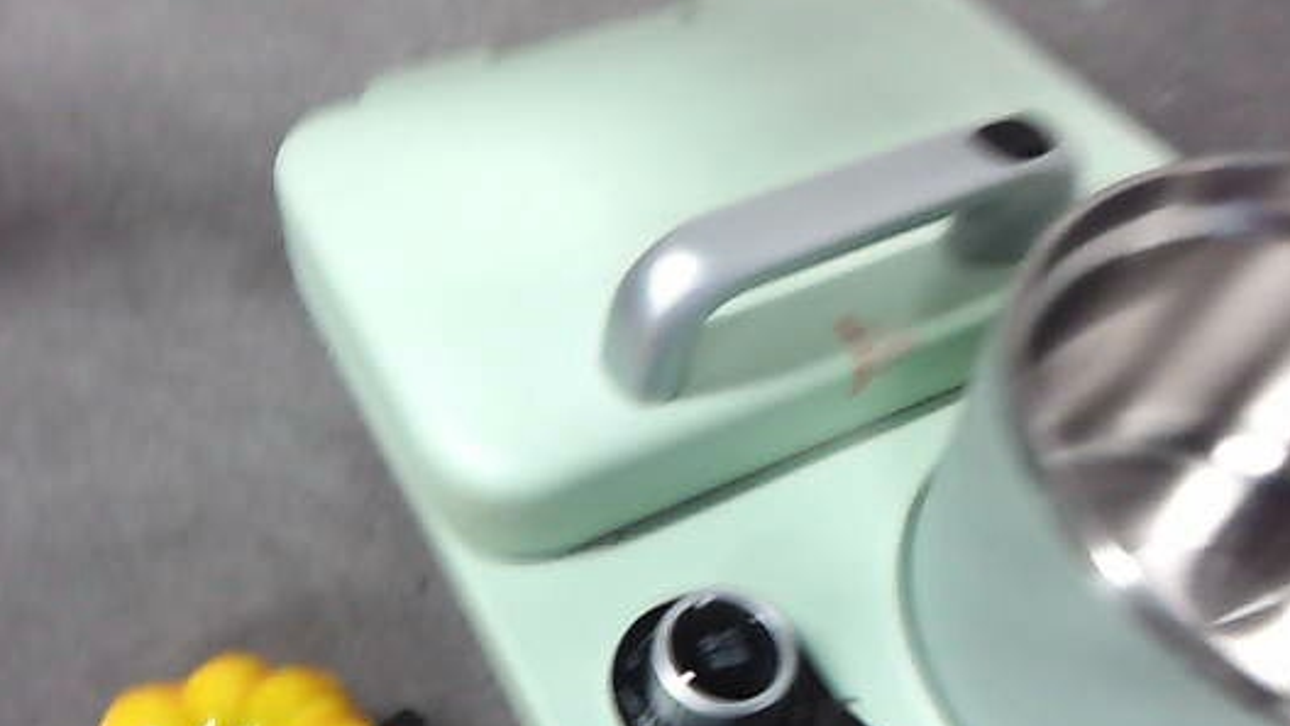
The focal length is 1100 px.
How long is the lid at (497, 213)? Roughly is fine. approx. 25 cm
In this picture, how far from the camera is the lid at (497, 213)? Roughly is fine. approx. 32 cm
